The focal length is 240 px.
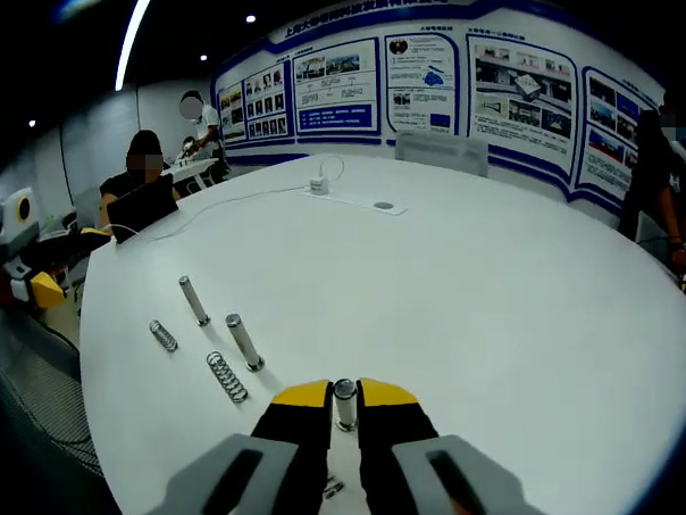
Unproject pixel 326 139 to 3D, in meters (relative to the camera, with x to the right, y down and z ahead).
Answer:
(-0.192, -1.370, 2.529)

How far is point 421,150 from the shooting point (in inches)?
37.69

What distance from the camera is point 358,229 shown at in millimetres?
396

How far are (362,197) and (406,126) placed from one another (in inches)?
72.00

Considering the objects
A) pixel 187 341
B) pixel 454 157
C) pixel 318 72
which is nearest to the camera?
pixel 187 341

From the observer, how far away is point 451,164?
92.0 centimetres

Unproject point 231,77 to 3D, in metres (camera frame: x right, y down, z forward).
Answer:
(-1.900, -3.087, 2.885)

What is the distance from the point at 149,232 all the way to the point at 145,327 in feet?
1.346

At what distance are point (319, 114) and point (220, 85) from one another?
8.501ft

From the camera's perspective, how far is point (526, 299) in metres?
0.229

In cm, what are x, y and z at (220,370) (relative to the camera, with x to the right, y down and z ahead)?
(-10.5, 9.5, 16.9)

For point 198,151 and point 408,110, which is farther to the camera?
point 198,151

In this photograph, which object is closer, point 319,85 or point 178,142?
point 319,85

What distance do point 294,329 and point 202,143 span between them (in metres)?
2.670

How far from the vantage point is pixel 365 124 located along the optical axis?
2.154 metres

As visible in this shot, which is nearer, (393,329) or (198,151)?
(393,329)

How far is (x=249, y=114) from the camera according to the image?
3.058m

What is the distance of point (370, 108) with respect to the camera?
2019 millimetres

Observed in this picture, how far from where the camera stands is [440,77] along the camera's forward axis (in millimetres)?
1477

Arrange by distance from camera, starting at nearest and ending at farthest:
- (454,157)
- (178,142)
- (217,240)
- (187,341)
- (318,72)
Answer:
1. (187,341)
2. (217,240)
3. (454,157)
4. (318,72)
5. (178,142)

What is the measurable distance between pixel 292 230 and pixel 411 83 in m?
2.073

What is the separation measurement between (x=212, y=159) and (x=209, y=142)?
48.0cm

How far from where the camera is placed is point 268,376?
0.568 ft
